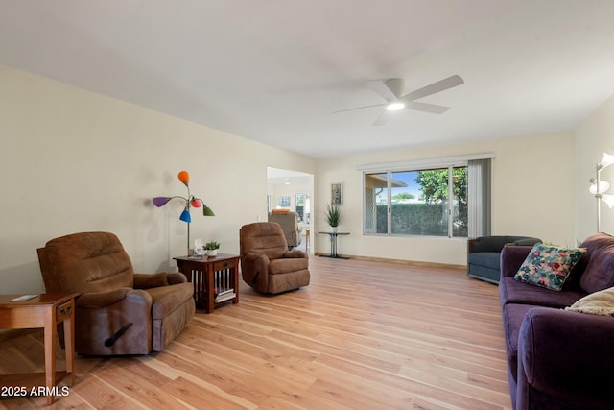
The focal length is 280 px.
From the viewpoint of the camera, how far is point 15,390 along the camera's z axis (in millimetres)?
1796

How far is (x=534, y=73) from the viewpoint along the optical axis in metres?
2.75

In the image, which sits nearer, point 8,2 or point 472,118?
point 8,2

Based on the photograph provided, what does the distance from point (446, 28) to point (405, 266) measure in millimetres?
4834

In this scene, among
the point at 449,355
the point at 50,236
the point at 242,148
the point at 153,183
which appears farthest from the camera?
the point at 242,148

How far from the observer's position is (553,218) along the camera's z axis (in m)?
4.91

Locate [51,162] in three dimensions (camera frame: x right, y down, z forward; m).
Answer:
(-2.56, -0.42, 2.83)

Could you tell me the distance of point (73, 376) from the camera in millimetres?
1926

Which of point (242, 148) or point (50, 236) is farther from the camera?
point (242, 148)

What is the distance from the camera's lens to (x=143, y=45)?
2275 mm

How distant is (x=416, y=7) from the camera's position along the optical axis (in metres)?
1.84

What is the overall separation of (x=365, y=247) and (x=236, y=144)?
3.81 m

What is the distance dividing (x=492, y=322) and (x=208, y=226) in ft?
12.9

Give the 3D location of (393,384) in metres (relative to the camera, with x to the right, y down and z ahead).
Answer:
(0.59, 1.22, 1.92)

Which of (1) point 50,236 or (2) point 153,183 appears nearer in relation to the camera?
(1) point 50,236

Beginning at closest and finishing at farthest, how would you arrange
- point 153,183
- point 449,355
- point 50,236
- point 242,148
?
point 449,355, point 50,236, point 153,183, point 242,148

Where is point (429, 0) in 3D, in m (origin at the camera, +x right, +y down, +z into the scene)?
(0.77, -1.28, 1.78)

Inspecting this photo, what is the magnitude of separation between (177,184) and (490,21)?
3877mm

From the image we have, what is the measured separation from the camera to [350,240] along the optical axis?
7008 millimetres

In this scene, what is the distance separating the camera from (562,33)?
2113 mm

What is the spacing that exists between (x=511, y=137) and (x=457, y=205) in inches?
60.3

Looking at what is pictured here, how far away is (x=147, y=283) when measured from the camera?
114 inches

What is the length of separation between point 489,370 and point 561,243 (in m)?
4.10
